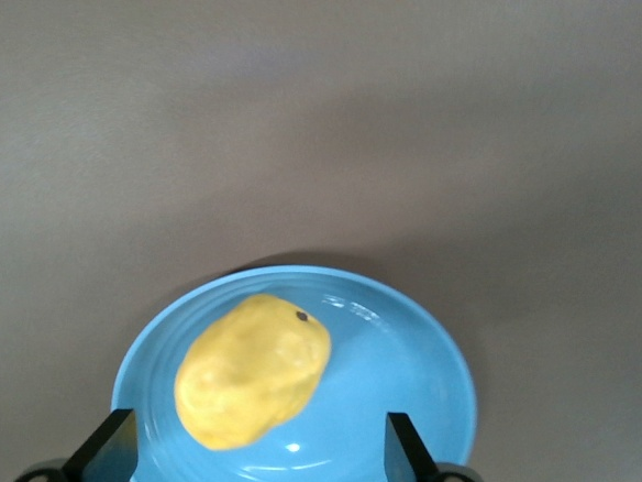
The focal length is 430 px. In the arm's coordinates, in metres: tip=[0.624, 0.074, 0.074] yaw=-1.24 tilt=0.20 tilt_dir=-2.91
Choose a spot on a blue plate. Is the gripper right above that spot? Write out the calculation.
Blue plate: at (313, 473)
Where the gripper would land: (269, 380)
Error right in the picture ≈ 0.021 m
Error up in the picture ≈ -0.095 m
Picture right, in the arm's axes = (cos(yaw), sin(yaw)) = (cos(-1.24), sin(-1.24)) = (0.325, -0.946)
Picture up, in the arm's axes = (-sin(yaw), cos(yaw)) = (0.946, 0.325)
Move = error right * picture right + error up * picture up = 0.021 * (0.325, -0.946) + (-0.095) * (0.946, 0.325) = (-0.083, -0.051) m
Goal = tip + move = (0.624, 0.074) + (-0.083, -0.051) = (0.541, 0.023) m
Length of the move = sqrt((-0.083)^2 + (-0.051)^2) = 0.097 m
Lined up (within 0.02 m)? 0.097 >= 0.02, so no
